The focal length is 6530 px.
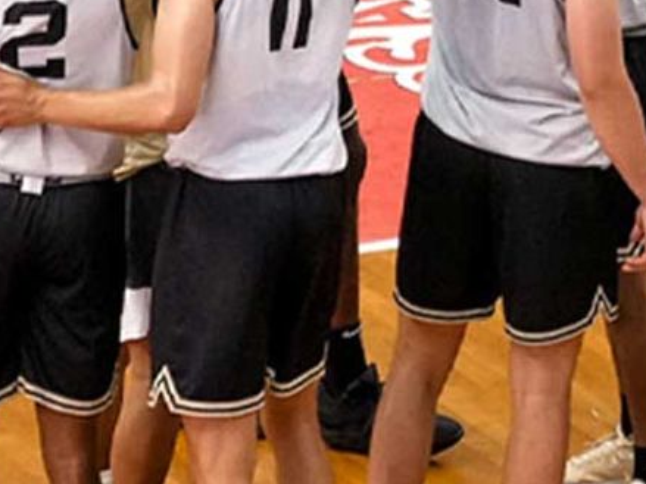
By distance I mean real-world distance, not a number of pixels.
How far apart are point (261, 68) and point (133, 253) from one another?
1418 millimetres

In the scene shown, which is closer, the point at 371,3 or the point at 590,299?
the point at 590,299

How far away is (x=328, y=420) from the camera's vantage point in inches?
637

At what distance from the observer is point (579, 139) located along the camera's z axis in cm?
1343

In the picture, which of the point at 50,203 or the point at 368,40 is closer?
the point at 50,203

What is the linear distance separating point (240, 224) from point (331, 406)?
3.40 metres

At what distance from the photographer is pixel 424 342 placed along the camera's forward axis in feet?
46.0

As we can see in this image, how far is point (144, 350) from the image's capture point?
14.2 m

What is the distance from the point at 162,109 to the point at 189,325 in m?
0.67

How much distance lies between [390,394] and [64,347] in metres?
1.29

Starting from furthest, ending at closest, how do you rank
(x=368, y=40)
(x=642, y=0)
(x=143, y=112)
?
1. (x=368, y=40)
2. (x=642, y=0)
3. (x=143, y=112)

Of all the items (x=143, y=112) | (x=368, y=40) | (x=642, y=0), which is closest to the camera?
(x=143, y=112)

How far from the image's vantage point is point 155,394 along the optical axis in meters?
13.0

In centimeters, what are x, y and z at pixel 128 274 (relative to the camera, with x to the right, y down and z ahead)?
(-42, 7, 1408)

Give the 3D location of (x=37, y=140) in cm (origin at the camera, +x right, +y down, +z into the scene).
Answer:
(-56, -20, 1280)

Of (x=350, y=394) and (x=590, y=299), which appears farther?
(x=350, y=394)

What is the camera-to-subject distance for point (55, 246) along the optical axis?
42.2 feet

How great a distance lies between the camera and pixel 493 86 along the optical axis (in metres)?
13.5

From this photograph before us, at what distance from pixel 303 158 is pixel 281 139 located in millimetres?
74

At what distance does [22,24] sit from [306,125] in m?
0.68

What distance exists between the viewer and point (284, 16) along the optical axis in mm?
12616

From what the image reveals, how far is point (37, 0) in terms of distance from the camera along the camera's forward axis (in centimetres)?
1252

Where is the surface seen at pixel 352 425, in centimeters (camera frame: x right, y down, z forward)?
(7, 45, 1614)
